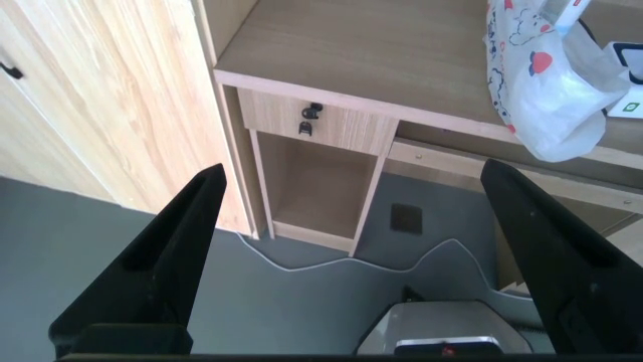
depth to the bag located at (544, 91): 0.403 m
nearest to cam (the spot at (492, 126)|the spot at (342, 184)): the spot at (492, 126)
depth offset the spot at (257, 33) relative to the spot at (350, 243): -0.436 m
